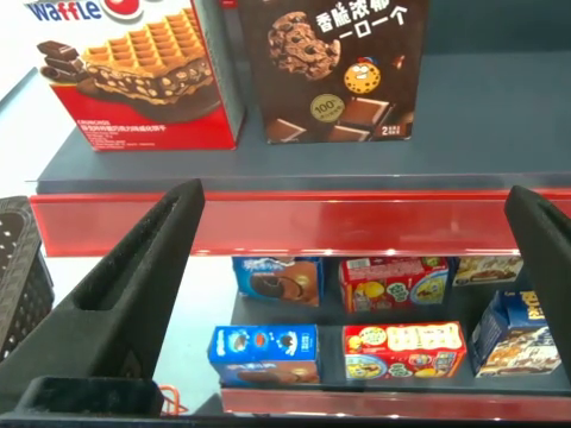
The camera sees the point at (543, 391) at a depth of 0.44 m.
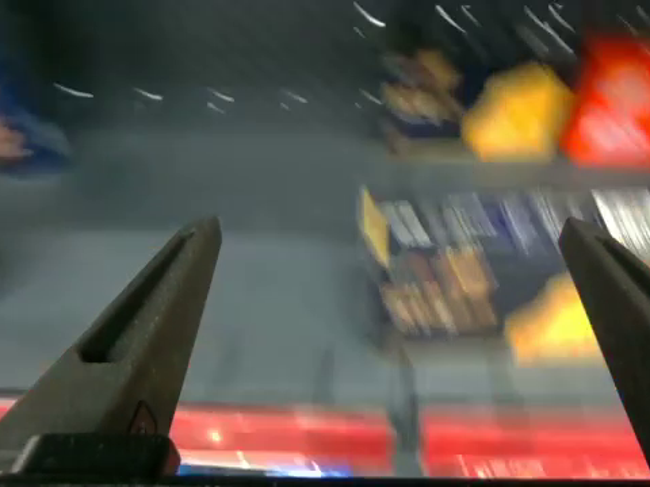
The camera sees the point at (493, 325) at a depth of 0.26 m.
